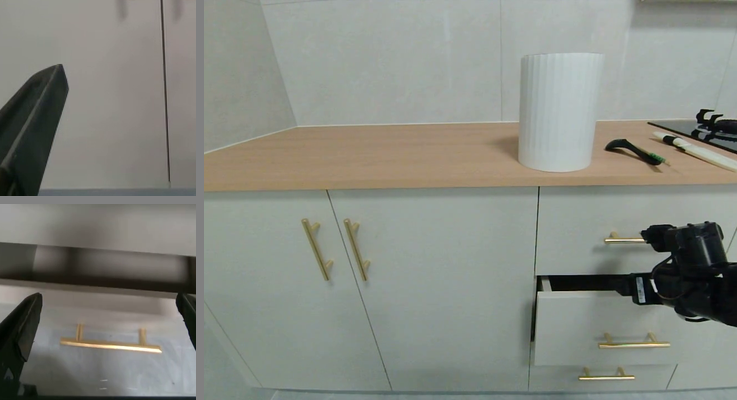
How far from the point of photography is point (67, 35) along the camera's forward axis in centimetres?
53.8

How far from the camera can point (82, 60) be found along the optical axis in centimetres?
56.2

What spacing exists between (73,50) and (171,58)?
0.503 feet

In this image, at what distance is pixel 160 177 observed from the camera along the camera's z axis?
71.3 centimetres

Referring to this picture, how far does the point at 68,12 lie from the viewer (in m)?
0.514

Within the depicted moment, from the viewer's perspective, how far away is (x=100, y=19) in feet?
1.678

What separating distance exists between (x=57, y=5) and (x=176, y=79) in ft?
0.707

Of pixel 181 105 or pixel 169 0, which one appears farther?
pixel 181 105

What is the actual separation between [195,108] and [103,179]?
0.271 meters

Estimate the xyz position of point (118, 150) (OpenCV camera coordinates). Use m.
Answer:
(0.040, 0.102, 0.678)

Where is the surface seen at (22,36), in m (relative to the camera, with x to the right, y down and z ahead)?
(-0.112, -0.095, 0.555)

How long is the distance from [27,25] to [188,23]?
240mm

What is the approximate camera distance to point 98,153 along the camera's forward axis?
2.272ft

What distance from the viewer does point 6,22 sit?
0.545 meters

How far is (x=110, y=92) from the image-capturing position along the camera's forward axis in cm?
59.4

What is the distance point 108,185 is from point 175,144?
192mm

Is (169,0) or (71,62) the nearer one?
(169,0)

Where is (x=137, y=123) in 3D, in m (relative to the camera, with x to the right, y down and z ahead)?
(0.074, 0.046, 0.627)

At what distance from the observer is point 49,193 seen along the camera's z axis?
862 millimetres

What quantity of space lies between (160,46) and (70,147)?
0.938 ft
